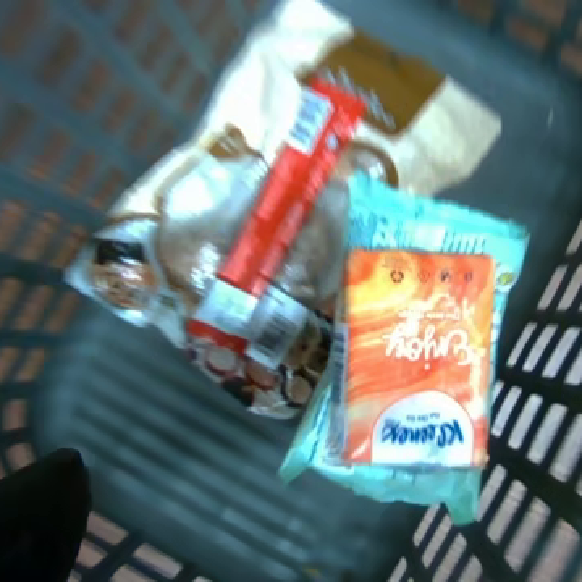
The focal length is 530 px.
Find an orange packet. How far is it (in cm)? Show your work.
Pixel: (421, 293)
Edges: (413, 464), (420, 252)
Size in the image = sqrt((420 - 413)^2 + (464 - 252)^2) = 212 px
Real size ≈ 7.5 cm
Depth = focal length * real size / size in the image = 530 * 7.5 / 212 = 18.8 cm
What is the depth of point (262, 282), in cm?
28.7
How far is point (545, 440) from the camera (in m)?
0.218
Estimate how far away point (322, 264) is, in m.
0.299
